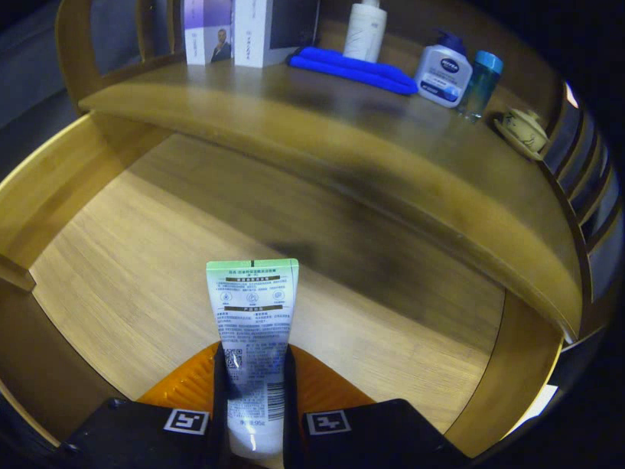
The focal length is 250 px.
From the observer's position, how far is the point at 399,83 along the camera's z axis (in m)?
0.19

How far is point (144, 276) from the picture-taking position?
0.571 feet

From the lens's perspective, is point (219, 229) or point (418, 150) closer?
point (418, 150)

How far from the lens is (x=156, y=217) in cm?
20.8

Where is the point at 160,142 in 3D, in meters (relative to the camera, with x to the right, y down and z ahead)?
(-0.195, -0.148, 0.270)

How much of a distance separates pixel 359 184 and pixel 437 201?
42mm

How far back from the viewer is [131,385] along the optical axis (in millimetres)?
121

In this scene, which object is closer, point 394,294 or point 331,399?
point 331,399

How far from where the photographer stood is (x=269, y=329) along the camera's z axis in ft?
0.35

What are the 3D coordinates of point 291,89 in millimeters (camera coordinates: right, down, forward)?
(-10, -129, 163)

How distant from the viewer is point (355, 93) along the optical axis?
17.9 centimetres

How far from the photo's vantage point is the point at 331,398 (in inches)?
2.89

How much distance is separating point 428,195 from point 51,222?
0.34 meters

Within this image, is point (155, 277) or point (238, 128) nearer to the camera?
point (238, 128)

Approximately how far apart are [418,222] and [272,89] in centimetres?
14.7

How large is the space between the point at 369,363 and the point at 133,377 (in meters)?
0.19

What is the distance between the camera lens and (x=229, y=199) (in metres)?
0.24

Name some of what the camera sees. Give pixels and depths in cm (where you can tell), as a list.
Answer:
- folded blue cloth (354, 69): 18.3 cm
- white tube (253, 323): 10.5 cm
- squat white bottle (442, 72)
- small lidded ceramic cup (522, 132)
- slim teal bottle (483, 82)
- countertop (346, 154): 12.0 cm
